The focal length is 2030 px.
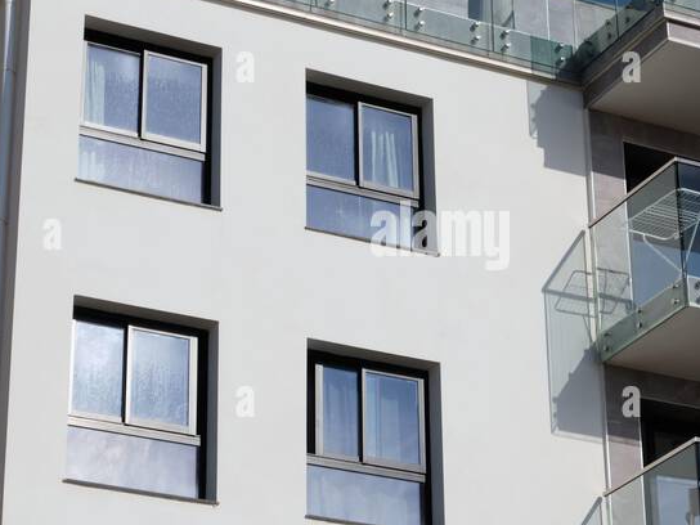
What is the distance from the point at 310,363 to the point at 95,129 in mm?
2600

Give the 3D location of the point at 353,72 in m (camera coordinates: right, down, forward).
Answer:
(0.03, -1.68, 18.02)

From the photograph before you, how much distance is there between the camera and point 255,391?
16.1 m

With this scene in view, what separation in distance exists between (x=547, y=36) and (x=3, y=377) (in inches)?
260

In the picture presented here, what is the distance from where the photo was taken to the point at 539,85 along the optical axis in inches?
748

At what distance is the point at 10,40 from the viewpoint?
16797mm

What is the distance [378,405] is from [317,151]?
2361 mm

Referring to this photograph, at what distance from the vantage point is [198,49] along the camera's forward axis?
17466 mm

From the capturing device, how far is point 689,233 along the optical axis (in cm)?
1777

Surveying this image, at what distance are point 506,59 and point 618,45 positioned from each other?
106 centimetres

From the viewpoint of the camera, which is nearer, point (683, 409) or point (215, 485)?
point (215, 485)

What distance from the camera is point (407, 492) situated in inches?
654

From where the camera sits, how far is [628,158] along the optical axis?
19.8m

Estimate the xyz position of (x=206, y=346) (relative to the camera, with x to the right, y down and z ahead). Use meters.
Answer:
(-1.15, 0.68, 16.36)

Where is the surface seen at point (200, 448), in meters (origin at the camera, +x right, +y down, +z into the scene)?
(-1.17, 1.46, 15.95)

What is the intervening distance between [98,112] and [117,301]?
177 cm

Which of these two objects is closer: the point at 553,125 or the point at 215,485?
the point at 215,485

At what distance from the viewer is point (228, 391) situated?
16.1 m

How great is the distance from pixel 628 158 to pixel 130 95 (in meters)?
5.33

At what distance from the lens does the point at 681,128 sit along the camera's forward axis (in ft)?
64.7

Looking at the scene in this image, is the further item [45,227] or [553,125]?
[553,125]
